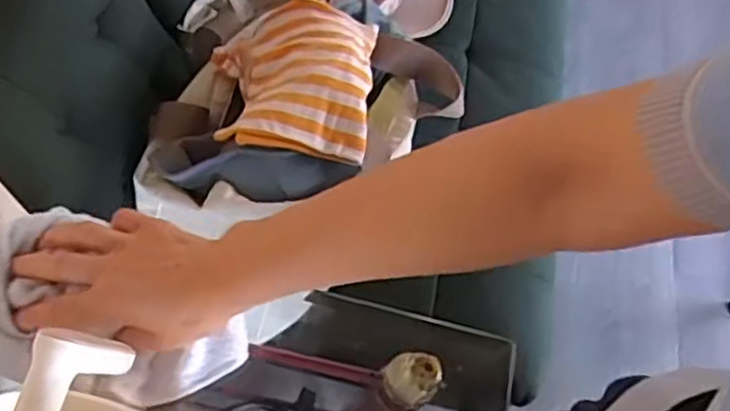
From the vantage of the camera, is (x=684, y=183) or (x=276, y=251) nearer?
(x=684, y=183)

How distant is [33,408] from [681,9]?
1641mm

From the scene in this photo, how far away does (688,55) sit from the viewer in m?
1.579

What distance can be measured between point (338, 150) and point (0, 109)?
0.356 meters

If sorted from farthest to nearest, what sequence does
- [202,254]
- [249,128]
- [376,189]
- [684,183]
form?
[249,128]
[202,254]
[376,189]
[684,183]

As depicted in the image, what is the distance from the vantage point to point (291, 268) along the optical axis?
43.8cm

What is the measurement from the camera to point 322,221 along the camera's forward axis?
42.8cm

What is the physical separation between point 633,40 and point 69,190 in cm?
129.2

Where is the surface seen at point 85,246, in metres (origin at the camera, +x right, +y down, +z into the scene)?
(-0.202, 0.029, 0.489)

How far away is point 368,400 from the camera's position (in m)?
0.899

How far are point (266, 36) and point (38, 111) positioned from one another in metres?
0.293

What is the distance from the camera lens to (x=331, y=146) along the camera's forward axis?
0.767 m

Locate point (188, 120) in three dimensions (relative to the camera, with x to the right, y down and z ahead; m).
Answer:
(-0.221, -0.106, 0.847)

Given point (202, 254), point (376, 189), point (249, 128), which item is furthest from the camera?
point (249, 128)

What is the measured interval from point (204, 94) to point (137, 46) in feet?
0.349

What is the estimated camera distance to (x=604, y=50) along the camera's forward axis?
5.185 feet

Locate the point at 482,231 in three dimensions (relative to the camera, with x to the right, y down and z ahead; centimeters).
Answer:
(6.5, 1.4, 40.9)

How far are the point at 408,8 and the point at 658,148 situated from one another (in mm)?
817

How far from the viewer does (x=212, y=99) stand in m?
0.888

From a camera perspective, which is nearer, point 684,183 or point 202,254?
point 684,183

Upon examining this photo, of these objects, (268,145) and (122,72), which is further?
(122,72)

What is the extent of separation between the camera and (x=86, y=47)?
77.6cm

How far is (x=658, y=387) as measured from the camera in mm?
519
